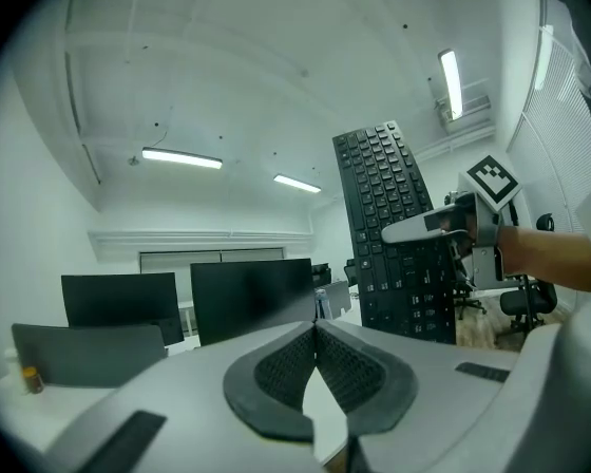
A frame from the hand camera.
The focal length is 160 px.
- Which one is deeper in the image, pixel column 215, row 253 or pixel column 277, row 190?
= pixel column 277, row 190
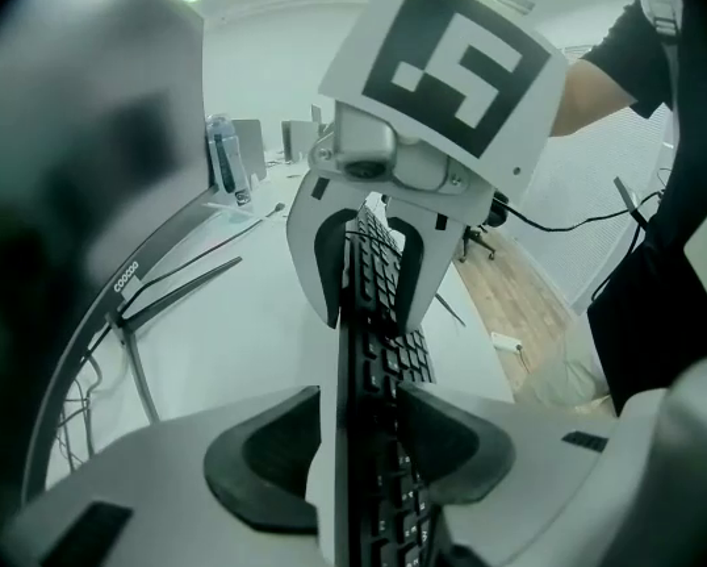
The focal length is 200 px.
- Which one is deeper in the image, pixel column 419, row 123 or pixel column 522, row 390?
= pixel column 522, row 390
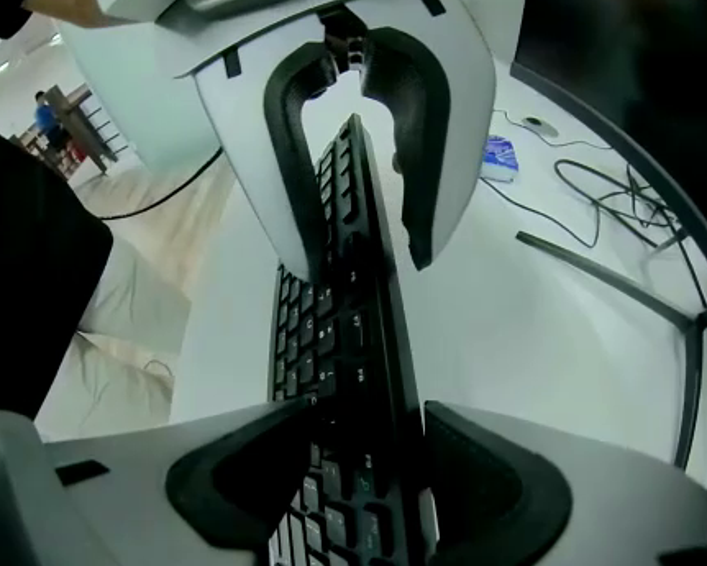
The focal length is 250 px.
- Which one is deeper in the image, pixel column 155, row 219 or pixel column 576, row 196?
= pixel column 155, row 219
